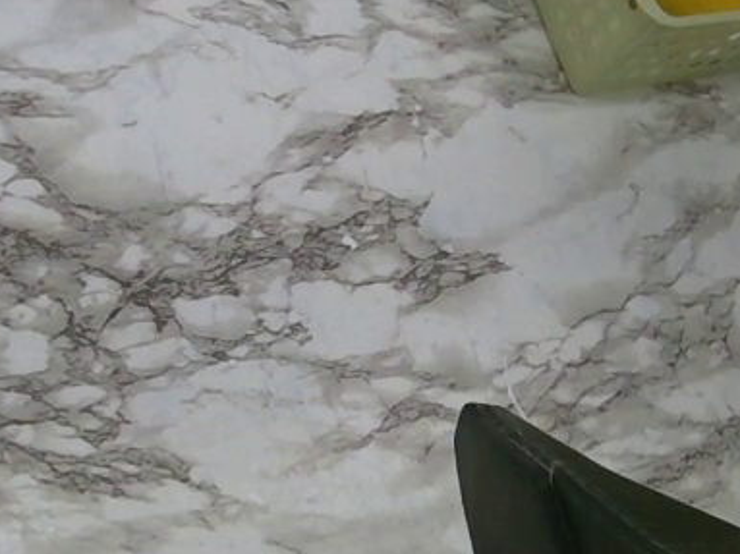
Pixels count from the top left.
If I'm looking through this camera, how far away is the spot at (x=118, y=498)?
36 cm
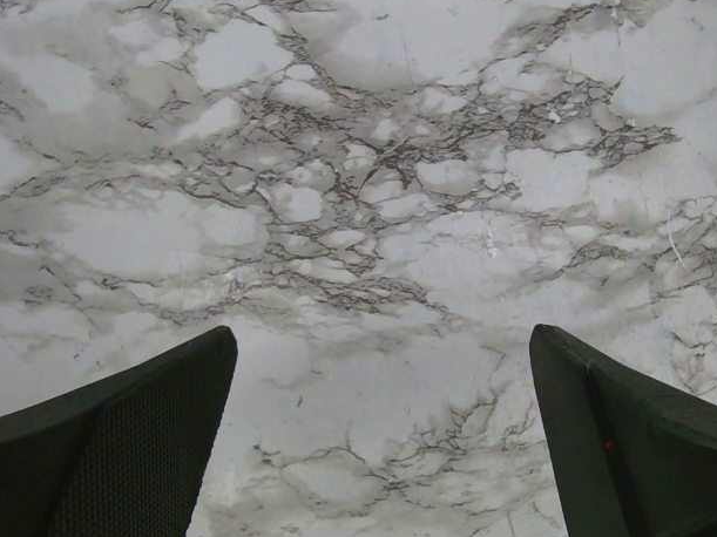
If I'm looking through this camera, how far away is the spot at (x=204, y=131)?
31 cm
